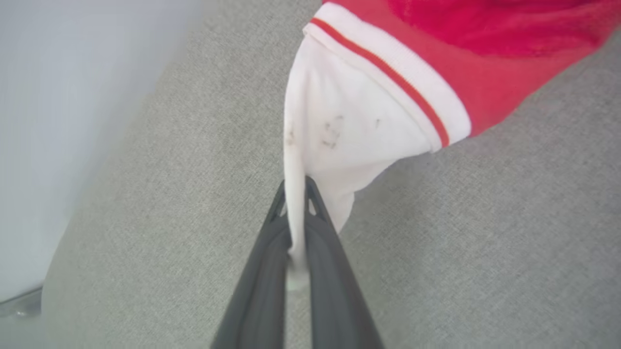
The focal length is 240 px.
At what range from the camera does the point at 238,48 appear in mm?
192

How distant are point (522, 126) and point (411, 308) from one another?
128 millimetres

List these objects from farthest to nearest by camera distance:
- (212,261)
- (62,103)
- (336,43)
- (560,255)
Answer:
(62,103)
(212,261)
(560,255)
(336,43)

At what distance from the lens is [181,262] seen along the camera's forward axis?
194 mm

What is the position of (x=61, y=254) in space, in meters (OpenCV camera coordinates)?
(-0.280, 0.101, 0.253)

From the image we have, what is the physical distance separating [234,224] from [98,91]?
330 millimetres

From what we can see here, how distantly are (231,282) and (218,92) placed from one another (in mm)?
151

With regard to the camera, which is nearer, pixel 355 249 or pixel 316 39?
pixel 316 39

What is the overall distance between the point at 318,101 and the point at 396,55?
0.123ft

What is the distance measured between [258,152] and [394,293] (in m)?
0.132

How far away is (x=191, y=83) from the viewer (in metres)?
0.206

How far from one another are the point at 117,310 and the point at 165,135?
0.174 metres

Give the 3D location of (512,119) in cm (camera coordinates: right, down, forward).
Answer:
(11.9, -2.7, 13.4)

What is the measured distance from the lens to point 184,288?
19.1 centimetres

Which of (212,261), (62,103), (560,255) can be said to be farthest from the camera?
(62,103)

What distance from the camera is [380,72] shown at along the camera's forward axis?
0.100 metres

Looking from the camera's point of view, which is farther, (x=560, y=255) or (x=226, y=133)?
(x=226, y=133)

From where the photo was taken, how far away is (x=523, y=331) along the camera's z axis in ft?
0.430

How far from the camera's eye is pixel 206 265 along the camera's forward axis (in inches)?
7.31

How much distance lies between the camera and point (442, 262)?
14.1 cm

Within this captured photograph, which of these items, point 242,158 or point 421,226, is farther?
point 242,158

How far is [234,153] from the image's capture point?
0.603 ft

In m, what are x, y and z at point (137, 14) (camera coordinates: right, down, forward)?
(-0.226, -0.200, 0.301)
